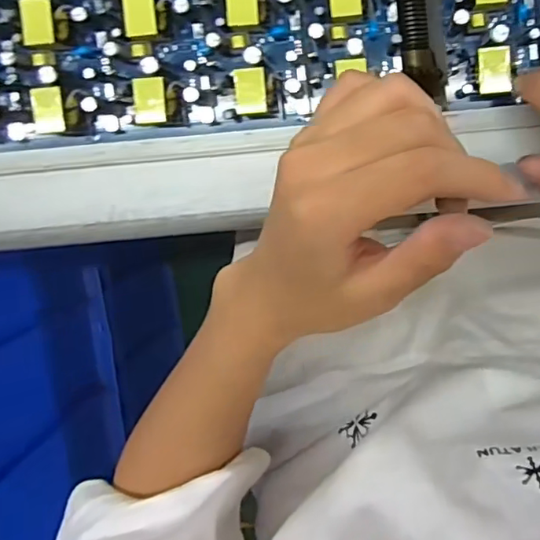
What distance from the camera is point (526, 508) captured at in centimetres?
23.0

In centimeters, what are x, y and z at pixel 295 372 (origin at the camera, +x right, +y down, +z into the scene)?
(2.3, 7.3, 41.8)

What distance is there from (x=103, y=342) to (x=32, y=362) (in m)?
0.146

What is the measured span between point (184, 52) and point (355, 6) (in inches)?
3.54

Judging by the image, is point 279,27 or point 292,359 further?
point 292,359

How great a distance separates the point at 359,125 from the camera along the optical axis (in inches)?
7.00

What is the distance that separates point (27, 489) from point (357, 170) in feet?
2.006

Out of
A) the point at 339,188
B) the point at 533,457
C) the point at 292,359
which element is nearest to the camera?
the point at 339,188

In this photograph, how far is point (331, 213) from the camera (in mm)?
168

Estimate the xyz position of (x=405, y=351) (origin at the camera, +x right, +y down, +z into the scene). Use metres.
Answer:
(0.098, 0.055, 0.376)

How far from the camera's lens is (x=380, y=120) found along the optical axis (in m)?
0.174

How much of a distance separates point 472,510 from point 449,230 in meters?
0.143

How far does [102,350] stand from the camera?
0.810 meters

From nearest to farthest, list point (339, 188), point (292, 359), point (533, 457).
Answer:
1. point (339, 188)
2. point (533, 457)
3. point (292, 359)

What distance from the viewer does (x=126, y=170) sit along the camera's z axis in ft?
0.914

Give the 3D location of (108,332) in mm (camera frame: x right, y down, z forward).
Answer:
(-212, 78, 813)

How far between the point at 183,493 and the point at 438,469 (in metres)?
0.138

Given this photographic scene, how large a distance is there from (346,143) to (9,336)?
54.9 centimetres

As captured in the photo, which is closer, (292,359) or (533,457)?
(533,457)

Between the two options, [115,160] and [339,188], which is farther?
[115,160]

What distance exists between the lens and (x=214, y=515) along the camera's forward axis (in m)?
0.294

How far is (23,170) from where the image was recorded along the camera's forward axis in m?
0.290

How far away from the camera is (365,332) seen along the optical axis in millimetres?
395
